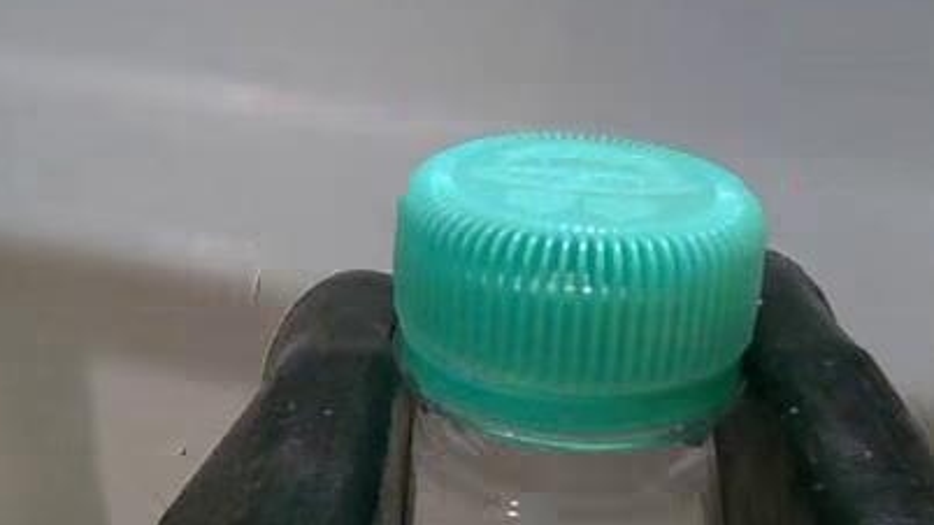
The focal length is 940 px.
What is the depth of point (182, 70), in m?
0.237
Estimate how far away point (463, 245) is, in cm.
7.0
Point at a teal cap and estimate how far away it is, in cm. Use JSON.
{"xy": [577, 279], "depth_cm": 6.7}
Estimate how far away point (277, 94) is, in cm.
23.2
